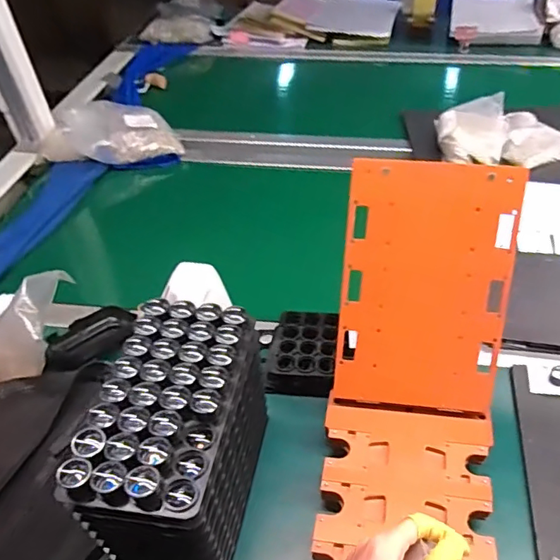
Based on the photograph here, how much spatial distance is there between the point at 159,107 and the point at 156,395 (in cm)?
104.3

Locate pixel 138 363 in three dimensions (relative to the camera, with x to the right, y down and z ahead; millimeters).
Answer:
(-110, 70, 392)

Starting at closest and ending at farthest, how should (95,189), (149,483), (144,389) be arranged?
1. (149,483)
2. (144,389)
3. (95,189)

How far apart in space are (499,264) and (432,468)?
0.671ft

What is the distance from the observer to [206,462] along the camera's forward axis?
1.100 ft

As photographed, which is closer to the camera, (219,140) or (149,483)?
(149,483)

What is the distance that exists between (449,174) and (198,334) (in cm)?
27.4

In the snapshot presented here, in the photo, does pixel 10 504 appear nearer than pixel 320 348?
Yes

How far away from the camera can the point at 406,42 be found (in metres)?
1.417

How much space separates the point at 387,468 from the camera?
0.447 metres

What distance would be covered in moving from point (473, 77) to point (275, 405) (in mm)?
1192

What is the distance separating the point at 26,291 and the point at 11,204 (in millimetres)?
485

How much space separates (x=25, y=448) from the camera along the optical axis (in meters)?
0.490

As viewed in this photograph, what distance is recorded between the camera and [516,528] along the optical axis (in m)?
0.410

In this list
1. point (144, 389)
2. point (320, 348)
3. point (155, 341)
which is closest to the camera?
point (144, 389)

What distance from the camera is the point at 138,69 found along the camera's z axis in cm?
135.9

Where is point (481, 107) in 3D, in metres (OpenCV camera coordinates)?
(0.366, -0.291, 0.964)

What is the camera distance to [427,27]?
146.2 cm

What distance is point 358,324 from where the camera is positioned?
0.497m

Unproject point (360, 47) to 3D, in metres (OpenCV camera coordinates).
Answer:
(0.212, -0.556, 1.417)

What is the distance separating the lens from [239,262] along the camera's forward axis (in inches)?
48.02

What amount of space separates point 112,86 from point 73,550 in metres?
1.127

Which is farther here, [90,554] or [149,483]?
[90,554]
